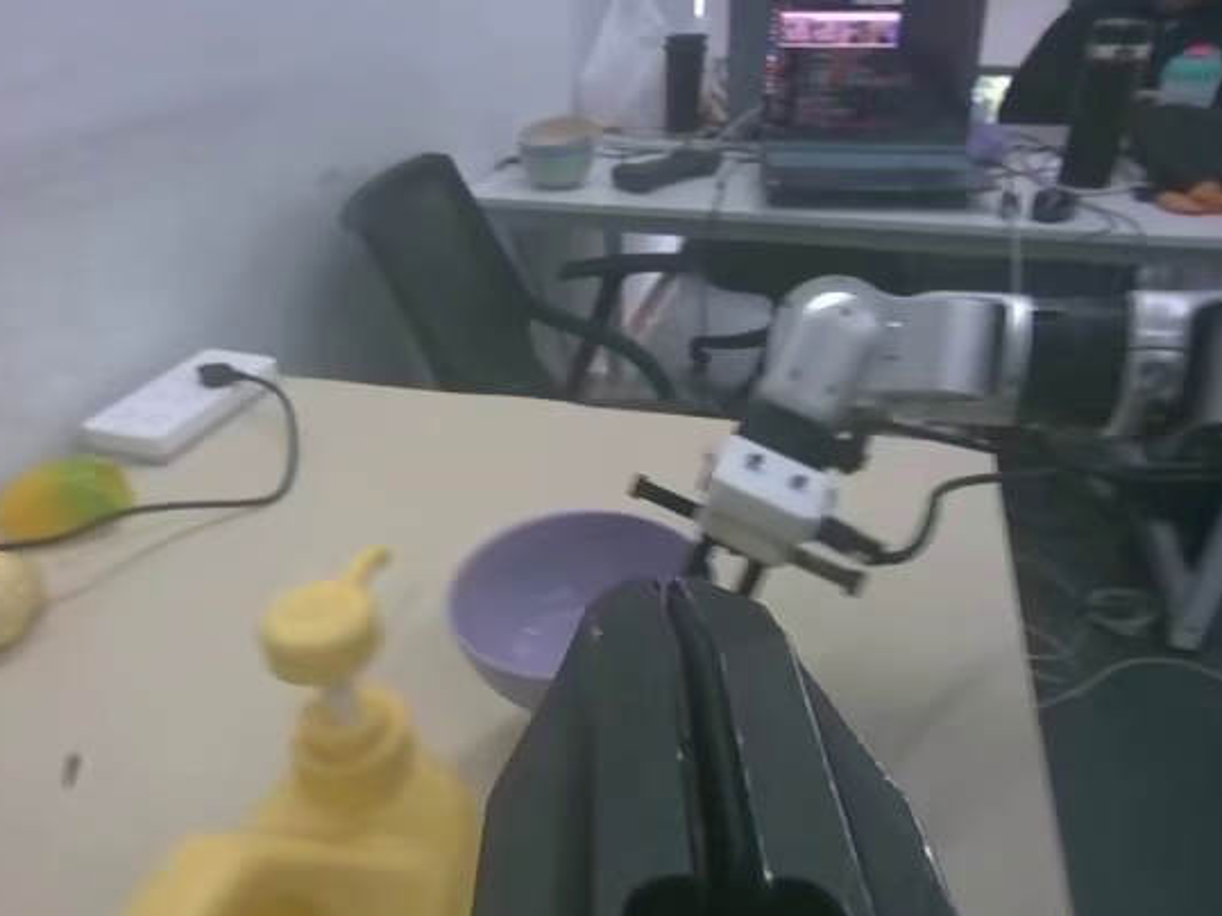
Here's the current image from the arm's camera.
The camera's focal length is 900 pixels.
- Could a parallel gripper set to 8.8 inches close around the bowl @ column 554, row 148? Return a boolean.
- true
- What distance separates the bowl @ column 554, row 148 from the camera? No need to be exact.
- ~143 centimetres
